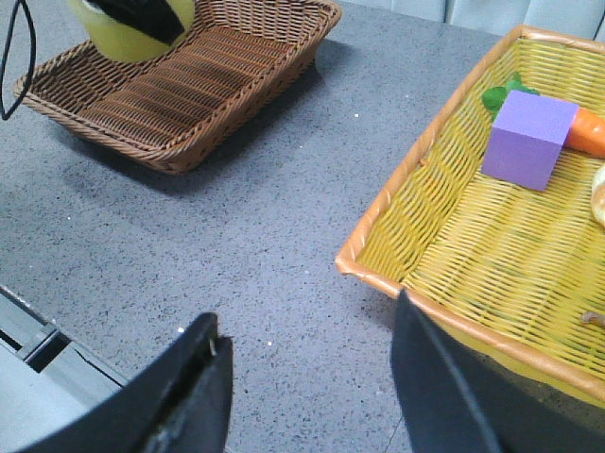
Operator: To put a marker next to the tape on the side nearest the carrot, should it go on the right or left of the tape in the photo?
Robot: Right.
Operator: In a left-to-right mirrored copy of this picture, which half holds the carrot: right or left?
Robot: Left.
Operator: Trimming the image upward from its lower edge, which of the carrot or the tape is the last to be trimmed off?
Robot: The tape.
